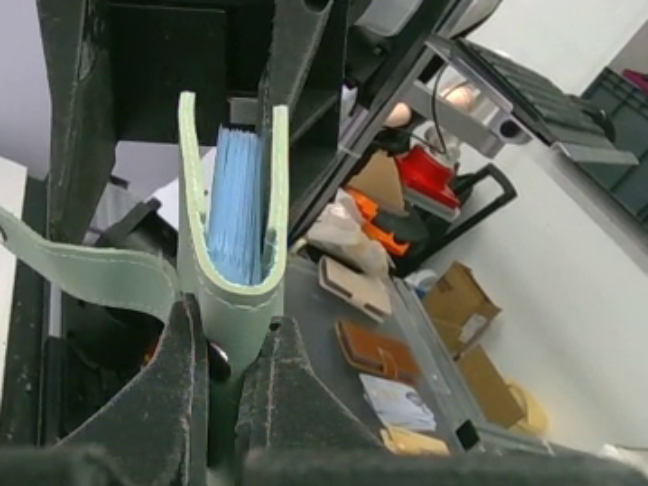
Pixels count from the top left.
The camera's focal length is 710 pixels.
how far away is the spot at x=508, y=172 from the camera in this shot
I need it in centimeters.
Answer: The depth is 306 centimetres.
How far away from the viewer does the spot at x=556, y=324 sit? I need it in centimeters.
Answer: Looks like 273 centimetres.
How far does the camera sit from the spot at x=204, y=320? I need it in centimeters.
Answer: The depth is 12 centimetres.
Compared with the spot at x=448, y=380, is the spot at x=587, y=150 closer to the camera? Yes or no?
Answer: Yes.
Any idea how far the spot at x=567, y=76 is from the spot at x=643, y=302? I need it in centimeters.
Answer: I get 92 centimetres.
Estimate how far from the lens the spot at x=643, y=302 is. I need it in centimeters.
Answer: 253 centimetres.
Camera distance of the spot at x=567, y=76? I need it in centimeters.
Answer: Close to 281 centimetres.
How far apart, point to point, are the spot at x=508, y=172 and the spot at x=204, y=320? I need it in centimeters.
Answer: About 307 centimetres.
